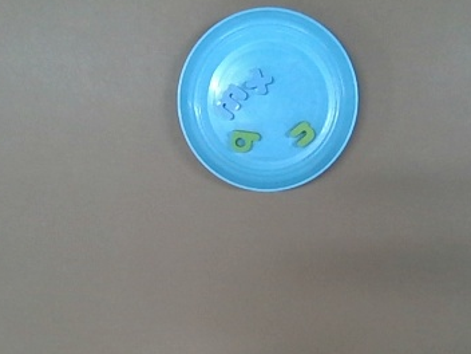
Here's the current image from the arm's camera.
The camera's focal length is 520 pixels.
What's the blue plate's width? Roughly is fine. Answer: 8 inches
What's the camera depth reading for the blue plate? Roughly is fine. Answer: 23 inches
